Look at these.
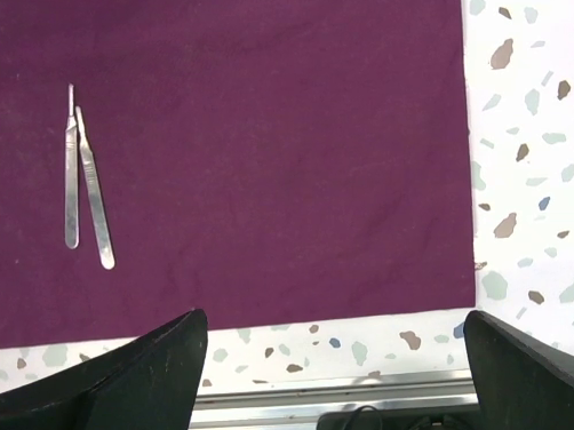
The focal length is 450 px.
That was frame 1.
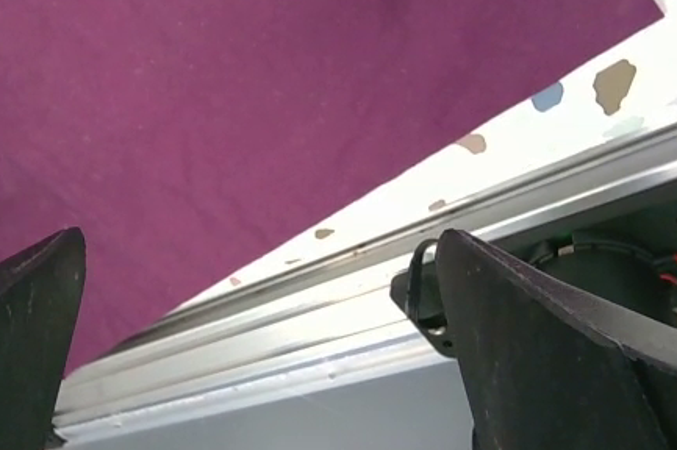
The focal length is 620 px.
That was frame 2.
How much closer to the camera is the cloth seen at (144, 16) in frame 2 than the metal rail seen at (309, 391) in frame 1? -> 9.2cm
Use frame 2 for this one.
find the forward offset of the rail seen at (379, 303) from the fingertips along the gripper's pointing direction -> 9.2cm
